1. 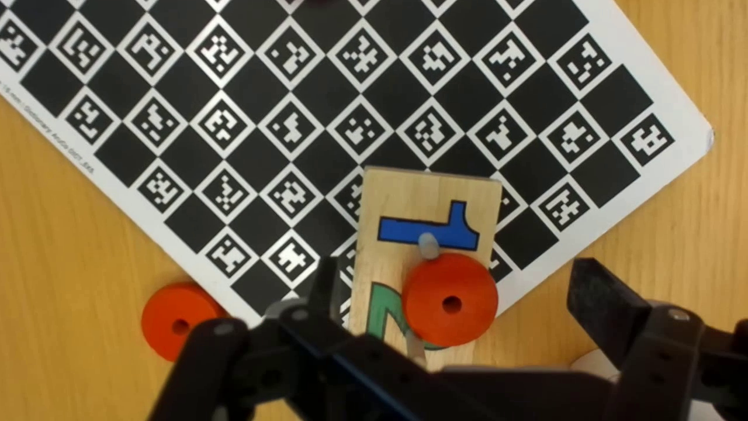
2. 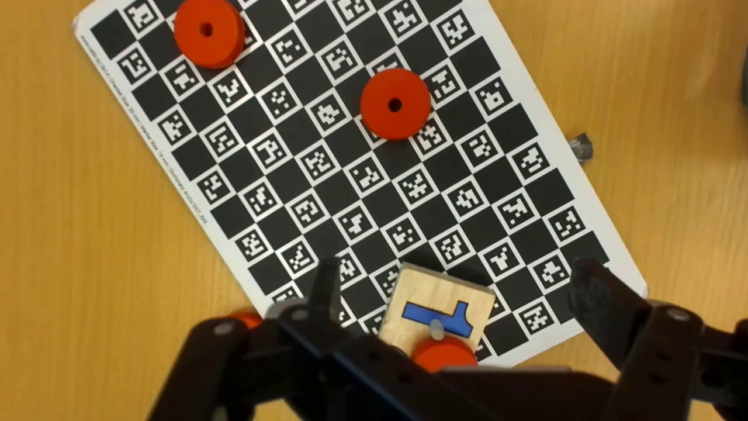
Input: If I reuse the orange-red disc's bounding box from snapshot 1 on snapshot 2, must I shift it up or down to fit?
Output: up
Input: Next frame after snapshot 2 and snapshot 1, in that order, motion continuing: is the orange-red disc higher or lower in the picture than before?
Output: lower
